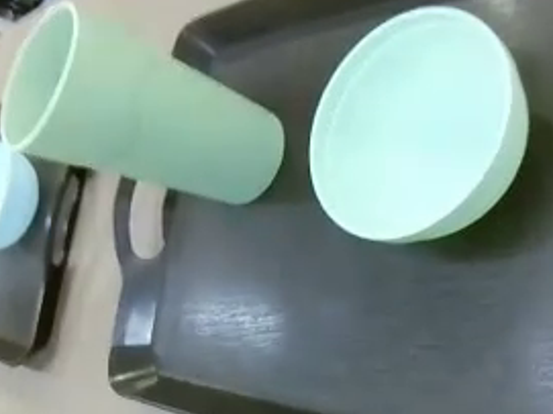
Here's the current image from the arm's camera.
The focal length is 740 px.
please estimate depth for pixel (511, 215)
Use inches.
13.5 in.
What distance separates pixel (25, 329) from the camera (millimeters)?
701 mm.
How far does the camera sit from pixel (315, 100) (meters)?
0.465 m.
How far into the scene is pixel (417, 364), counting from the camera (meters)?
0.358 m.
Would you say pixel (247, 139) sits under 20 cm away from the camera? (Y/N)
N.
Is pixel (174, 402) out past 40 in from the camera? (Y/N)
N.
